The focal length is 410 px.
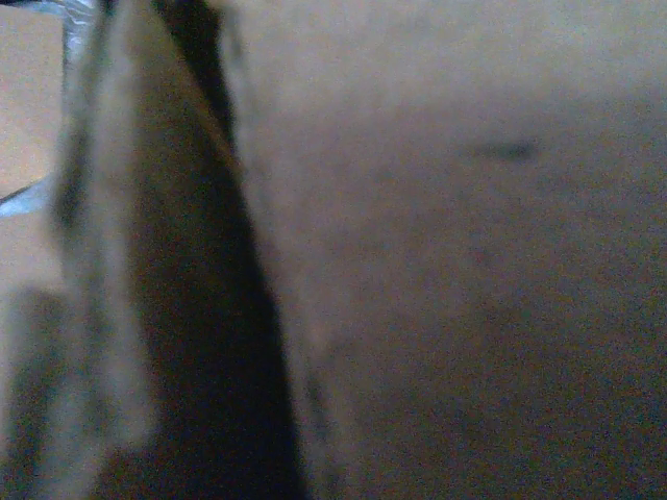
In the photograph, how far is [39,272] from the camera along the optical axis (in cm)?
19.3

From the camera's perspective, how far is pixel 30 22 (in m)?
0.26

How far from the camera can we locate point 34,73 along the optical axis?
9.50 inches

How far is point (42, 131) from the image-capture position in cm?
22.4

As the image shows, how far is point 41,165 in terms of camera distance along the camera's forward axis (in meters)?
0.21
